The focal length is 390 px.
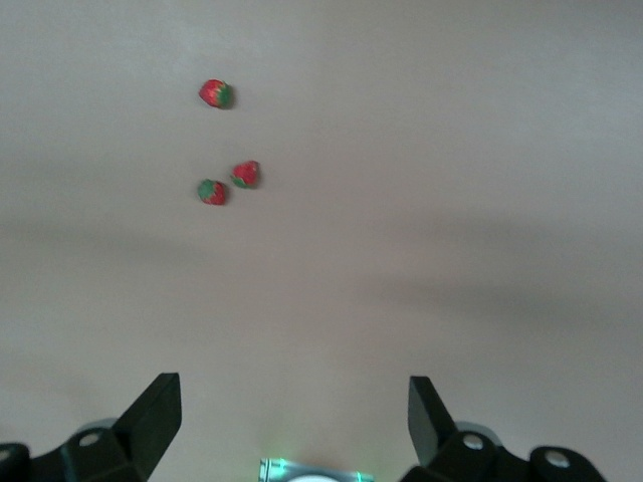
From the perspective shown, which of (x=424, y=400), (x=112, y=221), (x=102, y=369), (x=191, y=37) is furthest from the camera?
(x=102, y=369)

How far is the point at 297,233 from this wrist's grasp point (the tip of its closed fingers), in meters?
0.373

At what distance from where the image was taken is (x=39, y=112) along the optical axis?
0.501 metres

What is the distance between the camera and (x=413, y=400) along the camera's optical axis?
5.60 inches

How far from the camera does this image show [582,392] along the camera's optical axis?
22.75 inches

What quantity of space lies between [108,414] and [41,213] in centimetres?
35.3

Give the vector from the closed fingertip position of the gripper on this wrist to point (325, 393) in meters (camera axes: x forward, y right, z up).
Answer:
(0.446, 0.012, -0.177)

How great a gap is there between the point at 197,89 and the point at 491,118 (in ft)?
1.189

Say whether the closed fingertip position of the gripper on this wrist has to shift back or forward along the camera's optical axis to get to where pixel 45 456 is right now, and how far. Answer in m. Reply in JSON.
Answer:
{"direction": "back", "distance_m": 0.060}

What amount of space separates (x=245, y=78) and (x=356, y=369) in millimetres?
435

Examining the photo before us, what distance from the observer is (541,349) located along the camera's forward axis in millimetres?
560

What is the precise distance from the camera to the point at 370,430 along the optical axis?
627 mm

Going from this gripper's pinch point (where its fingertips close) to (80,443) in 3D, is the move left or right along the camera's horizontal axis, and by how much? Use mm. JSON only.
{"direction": "left", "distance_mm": 55}

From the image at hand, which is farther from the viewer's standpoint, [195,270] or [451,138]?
[195,270]

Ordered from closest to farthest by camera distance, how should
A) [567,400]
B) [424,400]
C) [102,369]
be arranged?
[424,400] → [567,400] → [102,369]

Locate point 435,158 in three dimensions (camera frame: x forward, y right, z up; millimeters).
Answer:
(486, 140, 106)

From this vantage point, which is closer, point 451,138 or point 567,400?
point 451,138

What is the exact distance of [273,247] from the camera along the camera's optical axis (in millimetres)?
538

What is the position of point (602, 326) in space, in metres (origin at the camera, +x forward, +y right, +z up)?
(0.543, 0.392, -0.119)

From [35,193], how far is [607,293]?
0.802m

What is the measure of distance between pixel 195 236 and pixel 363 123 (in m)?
0.273

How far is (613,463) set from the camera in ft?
2.017

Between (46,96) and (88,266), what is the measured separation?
0.769 ft

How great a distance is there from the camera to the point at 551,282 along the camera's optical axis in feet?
1.729

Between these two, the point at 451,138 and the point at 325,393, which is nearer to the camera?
the point at 451,138

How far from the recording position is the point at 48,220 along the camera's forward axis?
1.797 ft

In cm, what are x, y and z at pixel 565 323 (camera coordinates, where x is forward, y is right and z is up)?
(54.5, 34.1, -11.5)
